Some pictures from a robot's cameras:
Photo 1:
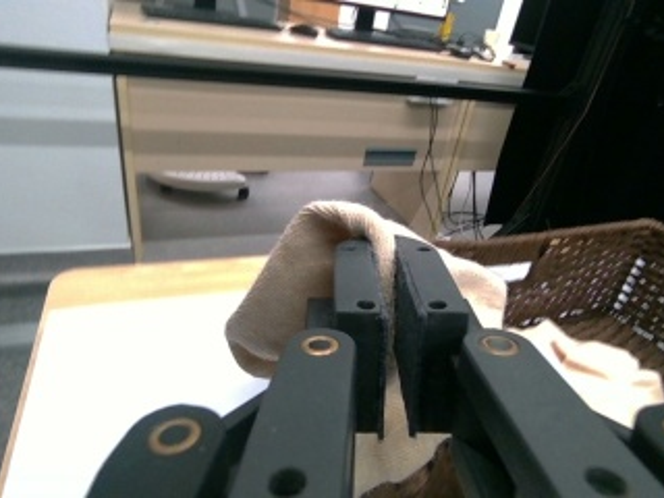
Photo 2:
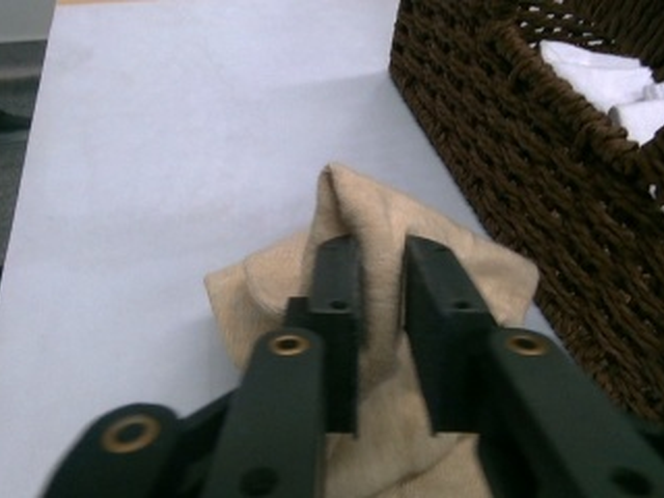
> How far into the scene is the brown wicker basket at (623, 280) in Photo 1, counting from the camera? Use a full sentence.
From the lens, the brown wicker basket at (623, 280) in Photo 1 is about 1.6 ft away.
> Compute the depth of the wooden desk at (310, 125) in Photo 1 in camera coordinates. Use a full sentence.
The camera sees the wooden desk at (310, 125) in Photo 1 at a depth of 5.0 ft.
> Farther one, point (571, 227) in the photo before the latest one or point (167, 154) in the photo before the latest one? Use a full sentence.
Of point (571, 227) in the photo before the latest one and point (167, 154) in the photo before the latest one, the camera is farther from point (571, 227) in the photo before the latest one.
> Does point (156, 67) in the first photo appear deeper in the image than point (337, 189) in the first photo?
no
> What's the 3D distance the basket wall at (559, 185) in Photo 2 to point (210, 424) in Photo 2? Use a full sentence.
The 3D distance between the basket wall at (559, 185) in Photo 2 and point (210, 424) in Photo 2 comes to 0.5 ft.
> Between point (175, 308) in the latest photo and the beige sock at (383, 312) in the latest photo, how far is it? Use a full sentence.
The estimated distance from point (175, 308) in the latest photo to the beige sock at (383, 312) in the latest photo is 0.3 ft.
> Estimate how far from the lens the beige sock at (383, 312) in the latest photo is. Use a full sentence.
The scene depth at the beige sock at (383, 312) in the latest photo is 0.3 ft.
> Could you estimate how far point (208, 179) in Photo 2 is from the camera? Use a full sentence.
Point (208, 179) in Photo 2 has a depth from the camera of 0.7 ft.
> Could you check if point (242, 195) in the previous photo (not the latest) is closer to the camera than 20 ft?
yes
